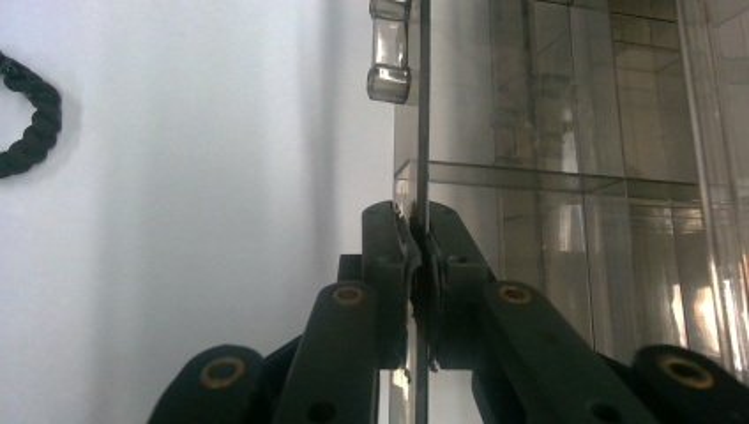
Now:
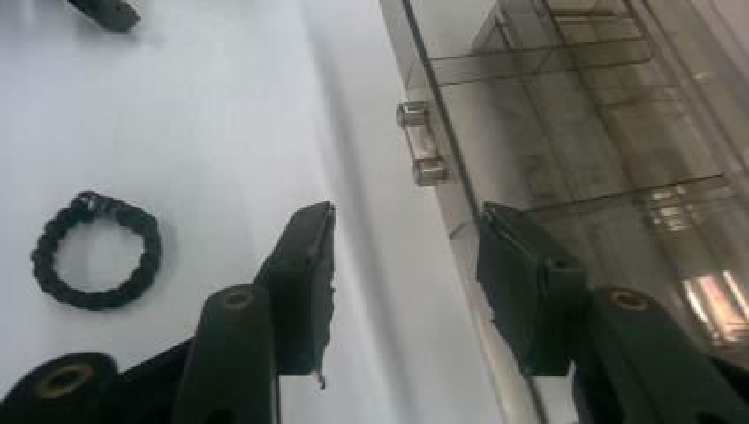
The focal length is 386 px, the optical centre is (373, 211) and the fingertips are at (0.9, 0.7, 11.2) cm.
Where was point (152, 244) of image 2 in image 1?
[45, 118]
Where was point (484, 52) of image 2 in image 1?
out of view
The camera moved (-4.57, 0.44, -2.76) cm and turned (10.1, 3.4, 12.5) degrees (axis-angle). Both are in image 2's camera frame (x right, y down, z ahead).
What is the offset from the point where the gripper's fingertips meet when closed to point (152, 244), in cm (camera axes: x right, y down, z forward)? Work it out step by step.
In image 1: (45, 118)
Lens distortion: small
Without the rotation = (45, 118) rotated by (-10.1, -3.4, -12.5) degrees = (2, 262)
Disparity in x = 2 - 152 = -150 px
Pixels from centre = 2 - 373 = -371 px
Depth = (focal length × move right - pixels from centre × move ahead) / disparity = (386 × (-4.57) - (-371) × (-2.76)) / (-150) = (-1764.02 - 1023.96) / (-150) = -2787.98 / (-150) = 18.6 cm
Right of the camera = (x - centre x) × depth / focal length = (152 - 373) × 18.6 / 386 = -10.6 cm
Down from the camera = (y - centre y) × depth / focal length = (244 - 211) × 18.6 / 386 = 1.6 cm
From the fingertips = (right, down, depth) - fingertips = (-10.6, 1.6, 18.6) - (0.9, 0.7, 11.2) = (-11.5, 0.9, 7.4) cm
If I closed now, would that point be between the fingertips? no
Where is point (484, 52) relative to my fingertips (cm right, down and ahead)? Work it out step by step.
In image 1: out of view, so can't triangulate
Estimated depth ≈ 26.3 cm
Right of the camera ≈ 7.6 cm
Down from the camera ≈ -11.0 cm
From the fingertips = (right, down, depth) - fingertips = (7.6, -11.0, 26.3) - (0.9, 0.7, 11.2) = (6.7, -11.7, 15.1) cm
If I closed now, would that point be between the fingertips? no
